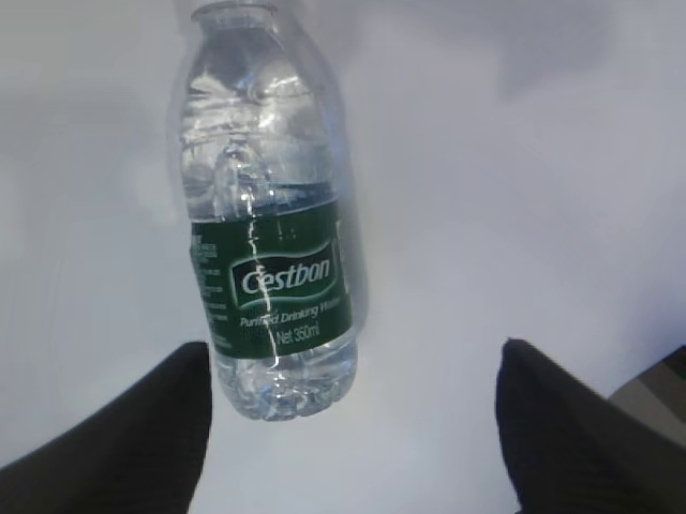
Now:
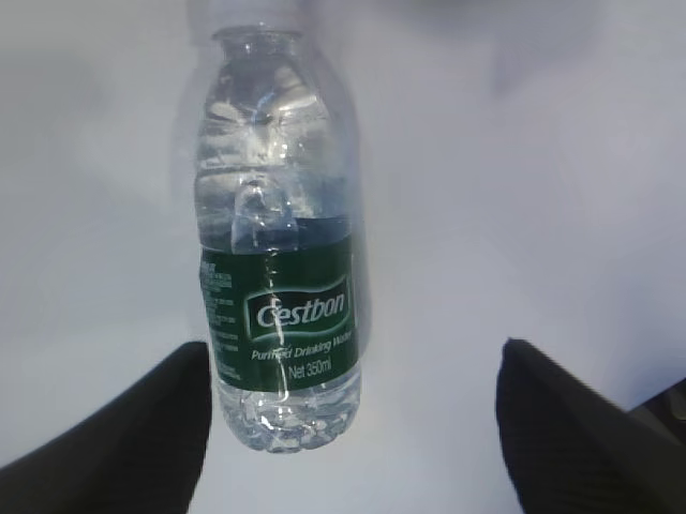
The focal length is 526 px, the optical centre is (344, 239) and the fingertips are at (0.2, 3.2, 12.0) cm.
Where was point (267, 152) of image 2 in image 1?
[246, 122]
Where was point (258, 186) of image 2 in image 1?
[238, 155]
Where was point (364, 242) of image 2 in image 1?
[358, 222]
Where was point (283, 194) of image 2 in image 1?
[263, 161]
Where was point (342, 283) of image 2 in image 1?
[326, 248]
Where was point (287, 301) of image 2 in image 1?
[271, 266]
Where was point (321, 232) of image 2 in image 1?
[302, 198]
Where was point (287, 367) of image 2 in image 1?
[275, 333]
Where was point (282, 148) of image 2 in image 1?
[261, 118]
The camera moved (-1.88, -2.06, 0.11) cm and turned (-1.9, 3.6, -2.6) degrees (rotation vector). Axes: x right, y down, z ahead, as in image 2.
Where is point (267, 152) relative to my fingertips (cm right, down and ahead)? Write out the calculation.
Same point in image 1: (246, 122)
Lens distortion: small
Corrected for the turn = (246, 122) rotated by (1.9, -3.6, 2.6) degrees = (216, 97)
Shift in y = 97 − 152 = -55 px
Pixels from centre = 97 − 239 = -142 px
Depth = (focal length × move down − pixels from centre × move ahead) / shift = (526 × (-2.06) − (-142) × 0.11) / (-55) = (-1083.56 − (-15.62)) / (-55) = -1067.94 / (-55) = 19.4 cm
Right of the camera = (x − centre x) × depth / focal length = (267 − 344) × 19.4 / 526 = -2.8 cm
Down from the camera = (y − centre y) × depth / focal length = (152 − 239) × 19.4 / 526 = -3.2 cm
Offset = (right, down, depth) − fingertips = (-2.8, -3.2, 19.4) − (0.2, 3.2, 12.0) = (-3.0, -6.4, 7.4) cm
Would closing now pinch that exact spot? no
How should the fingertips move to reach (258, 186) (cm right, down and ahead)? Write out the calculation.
Same point in image 1: (238, 155)
Lens distortion: small
Corrected for the turn = (238, 155) rotated by (1.9, -3.6, 2.6) degrees = (207, 130)
Shift in y = 130 − 186 = -56 px
Pixels from centre = 130 − 239 = -109 px
Depth = (focal length × move down − pixels from centre × move ahead) / shift = (526 × (-2.06) − (-109) × 0.11) / (-56) = (-1083.56 − (-11.99)) / (-56) = -1071.57 / (-56) = 19.1 cm
Right of the camera = (x − centre x) × depth / focal length = (258 − 344) × 19.1 / 526 = -3.1 cm
Down from the camera = (y − centre y) × depth / focal length = (186 − 239) × 19.1 / 526 = -1.9 cm
Offset = (right, down, depth) − fingertips = (-3.1, -1.9, 19.1) − (0.2, 3.2, 12.0) = (-3.3, -5.1, 7.1) cm
Would closing now pinch that exact spot? no
